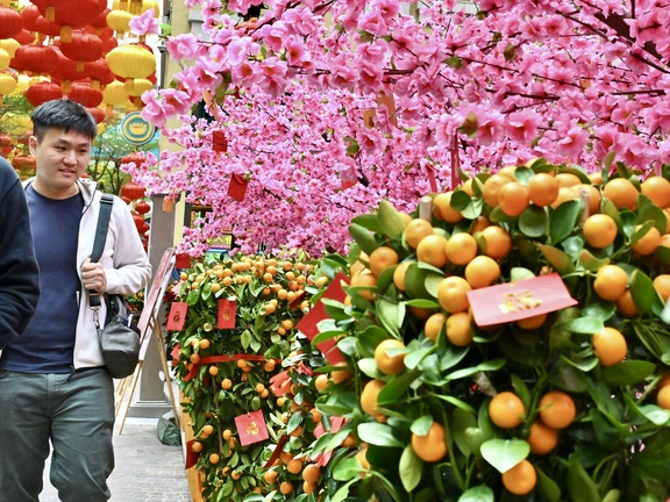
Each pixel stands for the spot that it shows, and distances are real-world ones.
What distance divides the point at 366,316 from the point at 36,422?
2857 millimetres

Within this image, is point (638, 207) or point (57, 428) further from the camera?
point (57, 428)

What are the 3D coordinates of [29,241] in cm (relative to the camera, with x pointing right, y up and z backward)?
(-100, 4, -376)

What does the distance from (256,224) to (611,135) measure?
6.63m

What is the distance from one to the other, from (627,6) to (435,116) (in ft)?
2.86

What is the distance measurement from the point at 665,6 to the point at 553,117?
914 millimetres

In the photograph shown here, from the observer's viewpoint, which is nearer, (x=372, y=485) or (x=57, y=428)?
(x=372, y=485)

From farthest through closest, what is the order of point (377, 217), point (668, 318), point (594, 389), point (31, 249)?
1. point (31, 249)
2. point (377, 217)
3. point (594, 389)
4. point (668, 318)

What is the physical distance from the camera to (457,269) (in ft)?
6.23

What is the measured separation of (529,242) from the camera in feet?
6.16

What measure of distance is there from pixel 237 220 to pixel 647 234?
8226mm

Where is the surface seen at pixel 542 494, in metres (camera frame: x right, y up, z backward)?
(0.33, -0.39, -1.73)

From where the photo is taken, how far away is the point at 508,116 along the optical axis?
12.4 ft

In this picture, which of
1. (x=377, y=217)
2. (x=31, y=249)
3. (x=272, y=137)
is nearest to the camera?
(x=377, y=217)

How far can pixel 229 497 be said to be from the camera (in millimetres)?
5031

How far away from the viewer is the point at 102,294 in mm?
4743

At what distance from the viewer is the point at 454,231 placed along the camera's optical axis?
1.97 m

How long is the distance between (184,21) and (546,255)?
1685cm

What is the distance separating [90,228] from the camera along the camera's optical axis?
476 centimetres

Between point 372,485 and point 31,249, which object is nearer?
point 372,485

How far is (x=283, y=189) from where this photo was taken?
363 inches

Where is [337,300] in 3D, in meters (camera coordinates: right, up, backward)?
(0.01, -0.11, -2.50)

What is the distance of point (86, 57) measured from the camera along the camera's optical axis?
14.2m
